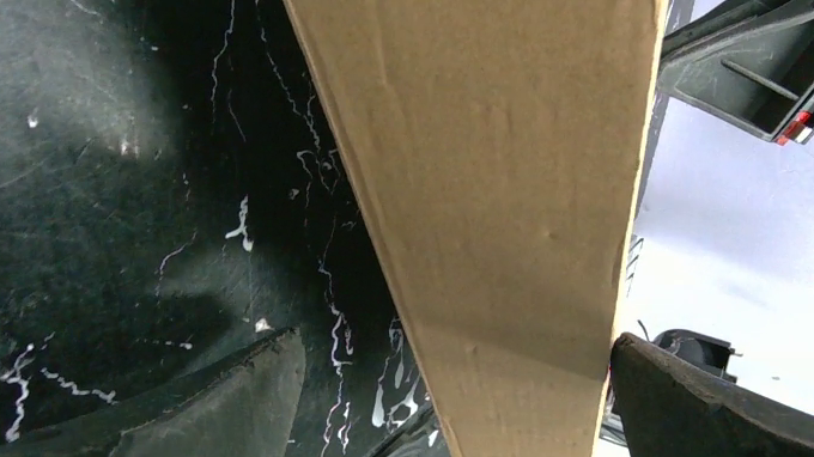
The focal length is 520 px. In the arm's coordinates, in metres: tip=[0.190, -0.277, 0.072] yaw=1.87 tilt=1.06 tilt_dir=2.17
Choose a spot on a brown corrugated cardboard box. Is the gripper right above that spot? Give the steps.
Brown corrugated cardboard box: pixel (485, 83)
Going straight down, the gripper lands at: (448, 338)
Offset right in the image ≈ -0.013 m, after correcting for the viewing angle (in raw pixels, the point is right of the landing spot)
Offset up in the image ≈ 0.076 m
Image right, in the arm's axes = (cos(yaw), sin(yaw)) = (cos(1.87), sin(1.87)) = (-0.295, 0.956)
Image up, in the arm's axes = (-sin(yaw), cos(yaw)) = (-0.956, -0.295)
Move = offset right × image right + offset up × image up = -0.013 × (-0.295, 0.956) + 0.076 × (-0.956, -0.295) = (-0.069, -0.035) m
Goal = tip + move = (0.190, -0.277) + (-0.069, -0.035) = (0.121, -0.312) m
Length of the move = √((-0.069)² + (-0.035)²) = 0.077 m
Lined up (within 0.02 m)? 0.077 ≥ 0.02, so no
